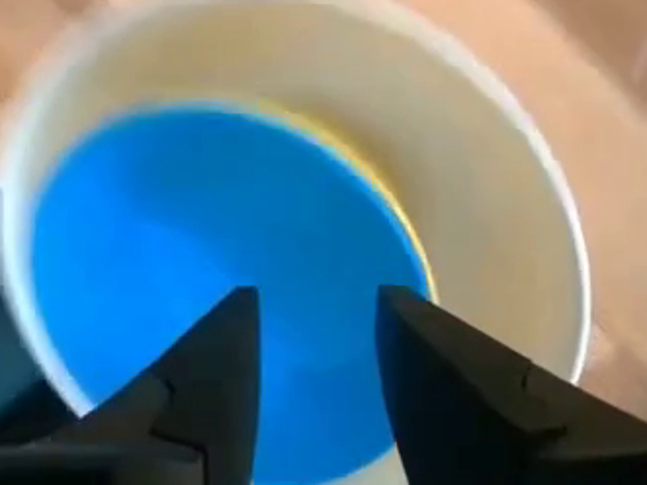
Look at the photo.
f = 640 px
What's the depth of the point at (x=606, y=313) in this frame? A rough figure will do. Tell me briefly.
Answer: 21 centimetres, roughly.
What is the distance between the camera and the point at (x=485, y=343)? A rough figure will do. Tell me briefly.
Answer: Estimated at 9 centimetres.
Compute the depth of the point at (x=6, y=120) in camera coordinates. A rough figure will do. Tell me briefly.
Answer: Somewhere near 24 centimetres.
How far into the scene is the point at (x=606, y=149), counting from the camera? A rough figure will do. Tell me briefly.
Answer: Close to 19 centimetres.
For this image, determine the depth of the point at (x=583, y=403). A rough figure will do. Tell me briefly.
Answer: That's 7 centimetres.
Now find how far the point at (x=526, y=376) is from the point at (x=587, y=94). A rough figure will do. Tell me briefly.
Answer: roughly 13 centimetres
Let me know the depth of the point at (x=526, y=376). A rough figure will do. Tell me briefly.
Answer: I'd estimate 8 centimetres.
How far is the point at (x=485, y=343) away from the point at (x=606, y=313)? A rough figure will do. Tell me briefly.
Answer: Around 14 centimetres, point to point.
